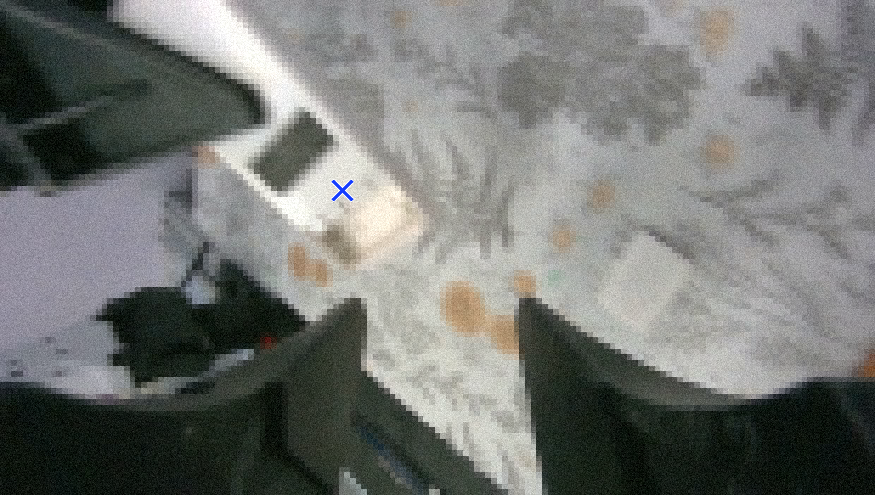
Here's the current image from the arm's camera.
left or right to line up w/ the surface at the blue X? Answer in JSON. {"value": "left"}
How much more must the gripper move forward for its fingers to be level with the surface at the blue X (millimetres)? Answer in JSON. {"value_mm": 52}
